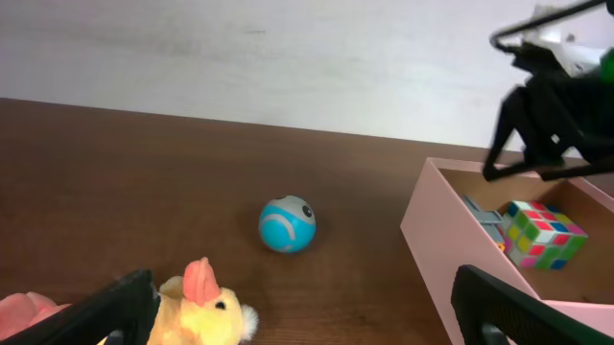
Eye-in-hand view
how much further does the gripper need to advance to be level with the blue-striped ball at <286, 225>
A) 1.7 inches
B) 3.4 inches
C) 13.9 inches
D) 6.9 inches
D)
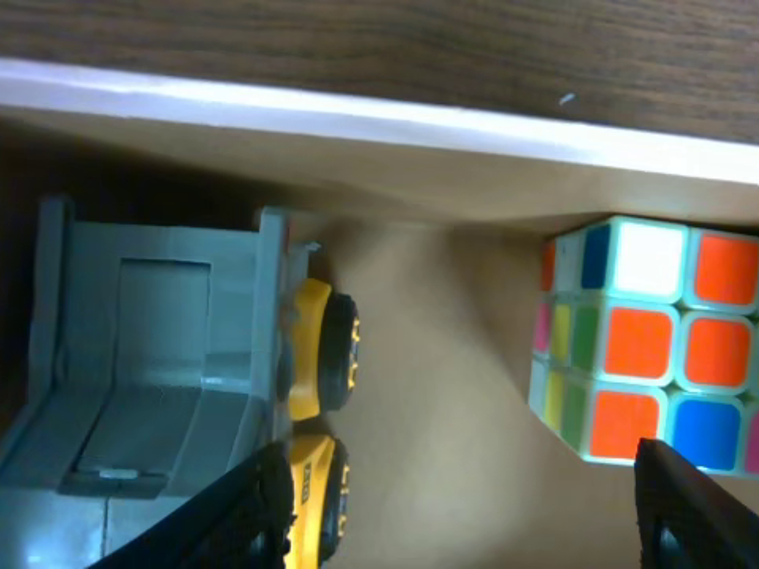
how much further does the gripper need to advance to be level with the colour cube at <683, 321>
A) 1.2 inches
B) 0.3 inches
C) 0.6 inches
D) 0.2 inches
A)
